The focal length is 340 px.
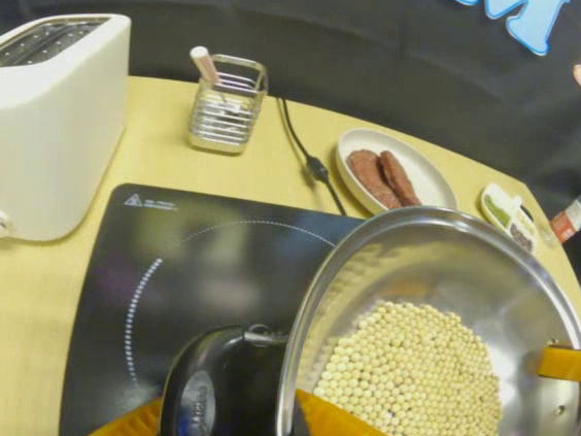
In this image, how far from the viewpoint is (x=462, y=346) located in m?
0.231

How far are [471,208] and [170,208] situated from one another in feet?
1.801

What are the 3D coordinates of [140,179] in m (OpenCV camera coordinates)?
(-0.160, -0.049, 0.328)

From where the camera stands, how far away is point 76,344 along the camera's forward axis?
0.159 metres

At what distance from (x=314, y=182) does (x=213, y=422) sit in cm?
37.0

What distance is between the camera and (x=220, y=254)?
246 millimetres

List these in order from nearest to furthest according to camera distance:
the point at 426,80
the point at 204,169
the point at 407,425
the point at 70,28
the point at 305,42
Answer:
the point at 407,425, the point at 70,28, the point at 204,169, the point at 305,42, the point at 426,80

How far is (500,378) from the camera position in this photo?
220mm

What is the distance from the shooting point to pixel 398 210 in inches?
8.00

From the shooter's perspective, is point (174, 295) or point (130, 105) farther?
point (130, 105)

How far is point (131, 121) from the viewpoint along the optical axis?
391 mm

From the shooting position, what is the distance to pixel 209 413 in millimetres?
91

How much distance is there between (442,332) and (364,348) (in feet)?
0.268

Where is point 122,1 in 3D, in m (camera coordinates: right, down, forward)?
(-0.243, -0.405, 0.365)

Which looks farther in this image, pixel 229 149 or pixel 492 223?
pixel 492 223

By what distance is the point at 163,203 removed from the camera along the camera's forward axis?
0.256 meters

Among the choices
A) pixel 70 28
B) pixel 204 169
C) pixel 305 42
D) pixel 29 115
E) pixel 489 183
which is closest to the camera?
pixel 29 115

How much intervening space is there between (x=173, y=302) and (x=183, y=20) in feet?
1.629

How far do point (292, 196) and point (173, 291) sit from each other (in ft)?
0.724

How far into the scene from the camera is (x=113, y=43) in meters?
0.231

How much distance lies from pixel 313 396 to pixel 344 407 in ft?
0.222

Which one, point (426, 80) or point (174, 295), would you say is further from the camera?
point (426, 80)

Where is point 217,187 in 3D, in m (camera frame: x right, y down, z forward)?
(-0.081, -0.040, 0.363)
